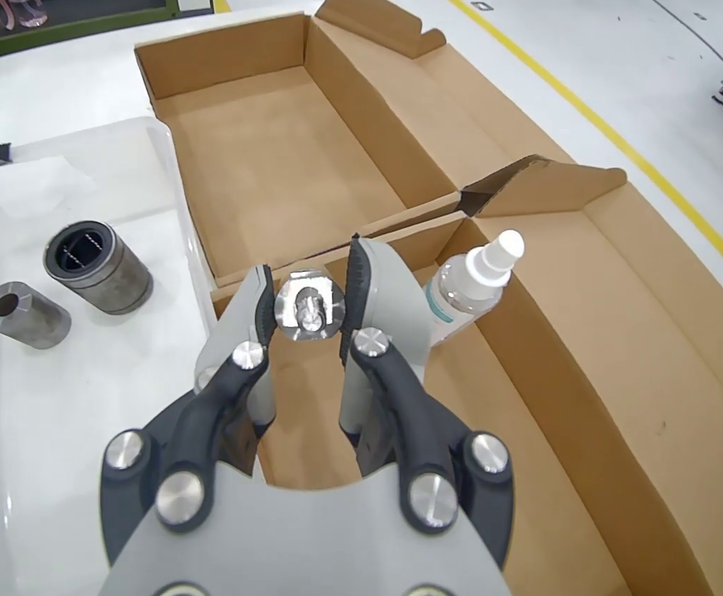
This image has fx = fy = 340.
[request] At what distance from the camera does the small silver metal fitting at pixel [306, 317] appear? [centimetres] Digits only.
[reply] 11.1
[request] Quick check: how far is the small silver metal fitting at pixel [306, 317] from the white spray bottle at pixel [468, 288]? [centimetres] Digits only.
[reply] 12.4
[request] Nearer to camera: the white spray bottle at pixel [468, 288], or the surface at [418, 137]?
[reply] white spray bottle at pixel [468, 288]
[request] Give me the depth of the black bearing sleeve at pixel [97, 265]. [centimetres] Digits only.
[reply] 20.8
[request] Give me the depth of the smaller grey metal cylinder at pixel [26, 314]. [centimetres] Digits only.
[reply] 20.7
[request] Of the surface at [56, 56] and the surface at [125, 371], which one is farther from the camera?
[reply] surface at [56, 56]
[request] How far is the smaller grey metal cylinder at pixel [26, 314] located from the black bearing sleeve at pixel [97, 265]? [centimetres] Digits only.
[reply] 6.6
